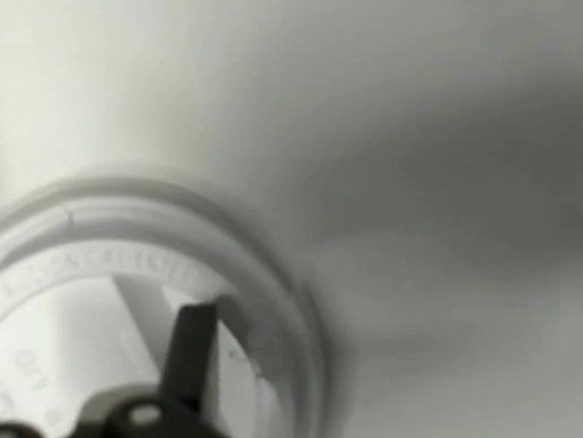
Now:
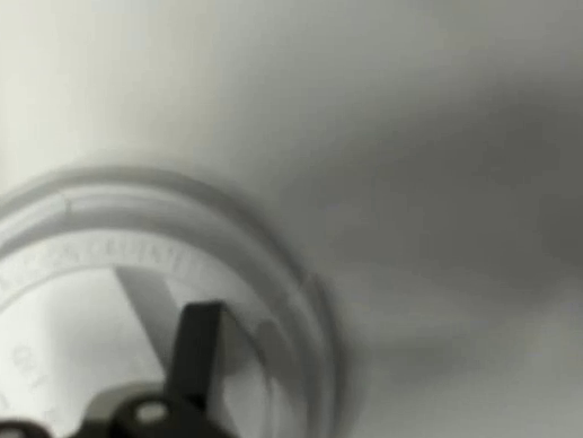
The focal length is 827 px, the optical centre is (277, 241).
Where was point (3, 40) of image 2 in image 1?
[5, 68]
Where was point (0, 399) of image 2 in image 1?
[5, 399]
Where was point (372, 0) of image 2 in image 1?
[356, 31]
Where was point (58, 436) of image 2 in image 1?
out of view
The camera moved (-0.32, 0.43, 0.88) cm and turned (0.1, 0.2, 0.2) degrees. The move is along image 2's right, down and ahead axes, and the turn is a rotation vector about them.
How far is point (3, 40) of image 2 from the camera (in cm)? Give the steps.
In image 1: (5, 68)
Lens distortion: small
Corrected for the turn = (5, 68) rotated by (-0.1, -0.2, -0.2) degrees = (1, 70)
Parallax in y = 70 - 40 = 30 px
Pixels from centre = 70 - 241 = -171 px
Depth = (focal length × move down - pixels from centre × move ahead) / parallax = (827 × 0.43 - (-171) × 0.88) / 30 = (355.61 - (-150.48)) / 30 = 506.09 / 30 = 16.9 cm
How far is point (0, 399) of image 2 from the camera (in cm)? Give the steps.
In image 1: (5, 399)
Lens distortion: small
Corrected for the turn = (5, 399) rotated by (-0.1, -0.2, -0.2) degrees = (2, 402)
Parallax in y = 402 - 399 = 3 px, too small to triangulate
Depth ≈ 16.3 cm
